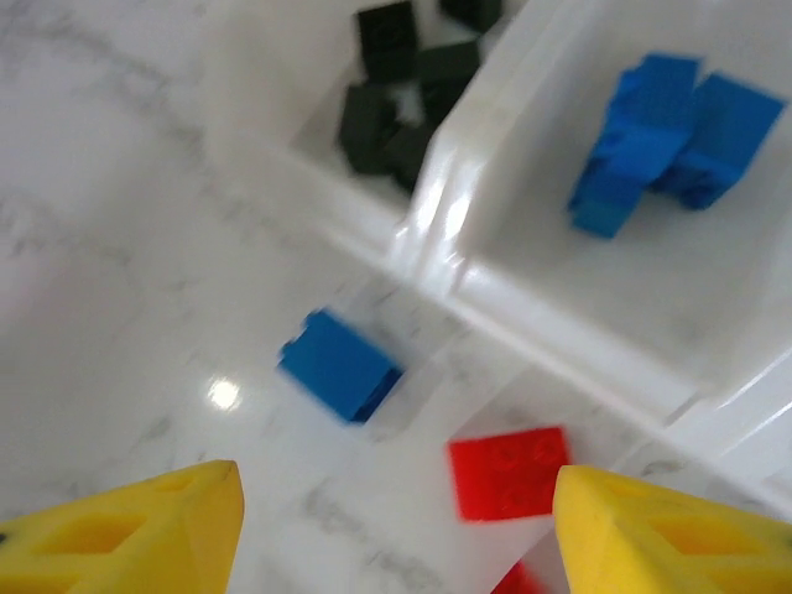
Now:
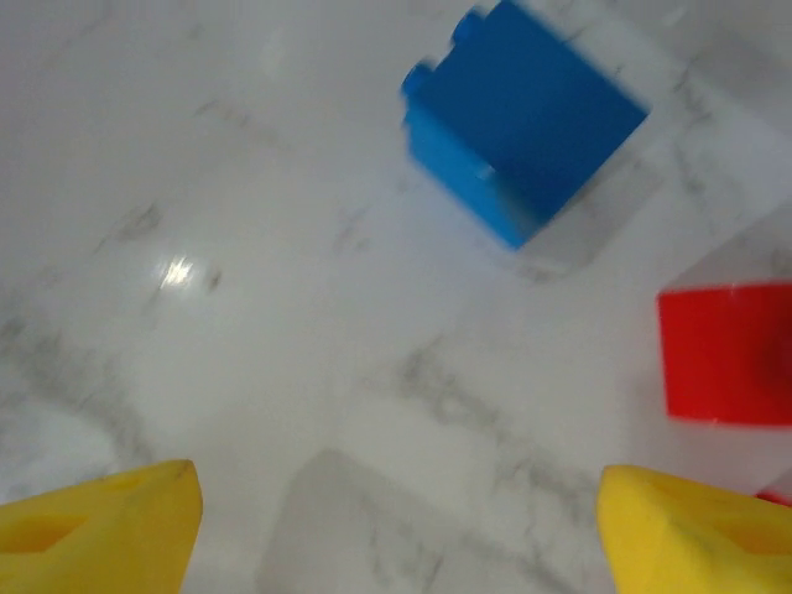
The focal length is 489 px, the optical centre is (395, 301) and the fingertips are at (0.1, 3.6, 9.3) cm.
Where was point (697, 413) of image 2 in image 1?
[475, 516]
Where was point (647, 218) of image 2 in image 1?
[437, 397]
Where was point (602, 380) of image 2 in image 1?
[419, 499]
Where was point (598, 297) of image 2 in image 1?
[413, 448]
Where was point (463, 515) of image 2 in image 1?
[344, 591]
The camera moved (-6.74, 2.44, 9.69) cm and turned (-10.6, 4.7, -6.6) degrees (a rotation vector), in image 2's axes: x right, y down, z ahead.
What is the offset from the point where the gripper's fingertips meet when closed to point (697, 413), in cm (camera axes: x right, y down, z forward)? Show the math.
In image 1: (475, 516)
Lens distortion: small
Corrected for the turn = (475, 516) rotated by (10.6, -4.7, 6.6) degrees = (412, 419)
Disparity in x = 412 − 697 = -285 px
Pixels from centre = 412 − 395 = 17 px
Depth = (focal length × move right − pixels from centre × move ahead) / disparity = (489 × (-6.74) − 17 × 9.69) / (-285) = (-3295.86 − 164.73) / (-285) = -3460.59 / (-285) = 12.1 cm
Right of the camera = (x − centre x) × depth / focal length = (697 − 395) × 12.1 / 489 = 7.5 cm
Down from the camera = (y − centre y) × depth / focal length = (413 − 301) × 12.1 / 489 = 2.8 cm
From the fingertips = (right, down, depth) − fingertips = (7.5, 2.8, 12.1) − (0.1, 3.6, 9.3) = (7.4, -0.8, 2.8) cm
Would closing now pinch that exact spot? no
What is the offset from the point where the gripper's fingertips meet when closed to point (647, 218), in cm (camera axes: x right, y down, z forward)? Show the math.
In image 1: (437, 397)
Lens distortion: small
Corrected for the turn = (437, 397) rotated by (10.6, -4.7, 6.6) degrees = (390, 307)
Disparity in x = 390 − 647 = -257 px
Pixels from centre = 390 − 395 = -5 px
Depth = (focal length × move right − pixels from centre × move ahead) / disparity = (489 × (-6.74) − (-5) × 9.69) / (-257) = (-3295.86 − (-48.45)) / (-257) = -3247.41 / (-257) = 12.6 cm
Right of the camera = (x − centre x) × depth / focal length = (647 − 395) × 12.6 / 489 = 6.5 cm
Down from the camera = (y − centre y) × depth / focal length = (218 − 301) × 12.6 / 489 = -2.1 cm
From the fingertips = (right, down, depth) − fingertips = (6.5, -2.1, 12.6) − (0.1, 3.6, 9.3) = (6.4, -5.7, 3.3) cm
Would closing now pinch that exact spot? no
